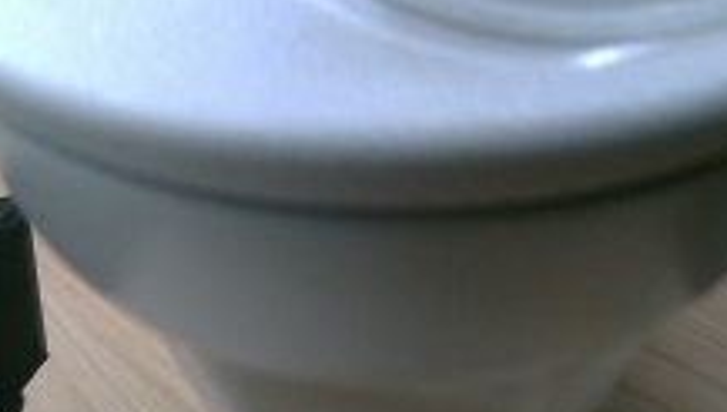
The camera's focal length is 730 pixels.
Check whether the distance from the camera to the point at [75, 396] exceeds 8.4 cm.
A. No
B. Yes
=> B.
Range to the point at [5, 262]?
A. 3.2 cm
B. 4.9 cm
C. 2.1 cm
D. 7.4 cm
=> D.
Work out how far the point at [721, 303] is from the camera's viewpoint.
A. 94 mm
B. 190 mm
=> B.
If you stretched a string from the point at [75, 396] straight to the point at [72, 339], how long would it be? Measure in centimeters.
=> 1.6 cm
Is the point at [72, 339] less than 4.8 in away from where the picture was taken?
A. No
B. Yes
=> A.
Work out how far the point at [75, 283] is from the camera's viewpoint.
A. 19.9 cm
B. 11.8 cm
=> A.
